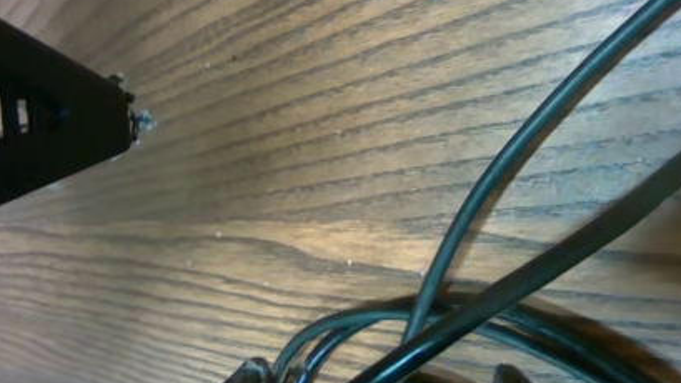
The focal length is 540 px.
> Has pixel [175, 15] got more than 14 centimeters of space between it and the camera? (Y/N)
Y
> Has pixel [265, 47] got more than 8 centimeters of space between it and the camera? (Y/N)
Y
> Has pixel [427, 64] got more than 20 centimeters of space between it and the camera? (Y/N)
N
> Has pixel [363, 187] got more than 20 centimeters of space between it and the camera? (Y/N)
N
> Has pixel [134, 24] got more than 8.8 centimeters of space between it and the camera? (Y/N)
Y
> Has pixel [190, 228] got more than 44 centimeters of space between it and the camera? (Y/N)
N
